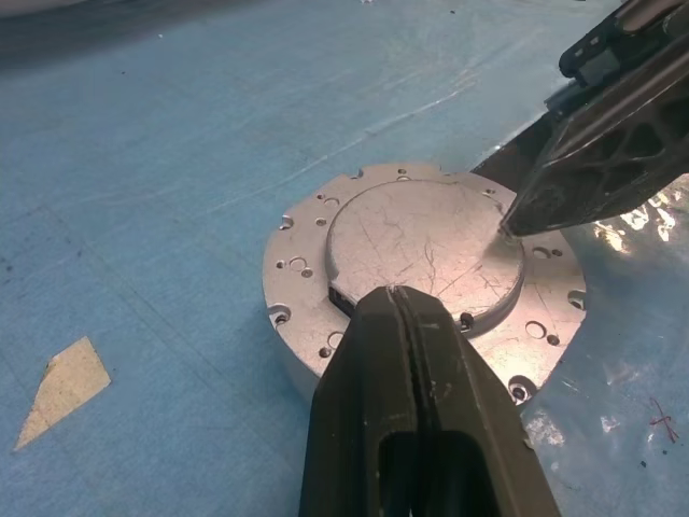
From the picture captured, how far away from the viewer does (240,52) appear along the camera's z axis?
322 mm

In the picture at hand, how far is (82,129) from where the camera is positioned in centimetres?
24.7

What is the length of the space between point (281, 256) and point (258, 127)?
0.148 m

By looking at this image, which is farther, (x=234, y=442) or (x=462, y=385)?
(x=234, y=442)

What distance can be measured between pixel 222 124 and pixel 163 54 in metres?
0.123

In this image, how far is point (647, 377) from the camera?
0.140 meters

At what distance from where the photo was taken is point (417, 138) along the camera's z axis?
9.44 inches

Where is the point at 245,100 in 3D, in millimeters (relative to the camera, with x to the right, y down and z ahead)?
(-63, -101, 270)

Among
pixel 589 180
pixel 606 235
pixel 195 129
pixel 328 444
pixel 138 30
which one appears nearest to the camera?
pixel 328 444

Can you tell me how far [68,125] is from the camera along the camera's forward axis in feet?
0.823

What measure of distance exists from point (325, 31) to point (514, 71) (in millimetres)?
154

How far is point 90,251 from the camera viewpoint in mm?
180

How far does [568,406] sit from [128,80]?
1.046 ft

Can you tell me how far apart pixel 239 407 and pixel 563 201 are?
11.1cm

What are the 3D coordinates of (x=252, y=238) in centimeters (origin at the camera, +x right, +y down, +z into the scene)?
(-4.0, -0.9, 18.4)

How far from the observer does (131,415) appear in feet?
0.431

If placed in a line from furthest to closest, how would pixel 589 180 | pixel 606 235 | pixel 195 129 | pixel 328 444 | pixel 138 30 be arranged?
pixel 138 30
pixel 195 129
pixel 606 235
pixel 589 180
pixel 328 444

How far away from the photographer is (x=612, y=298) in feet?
0.533

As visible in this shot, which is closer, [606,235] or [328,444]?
[328,444]

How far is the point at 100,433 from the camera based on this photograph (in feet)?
0.419

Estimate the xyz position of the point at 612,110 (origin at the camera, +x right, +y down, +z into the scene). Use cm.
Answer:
(6.5, -3.6, 10.3)

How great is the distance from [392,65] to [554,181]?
23.1 centimetres

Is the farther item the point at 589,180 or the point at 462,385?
the point at 589,180
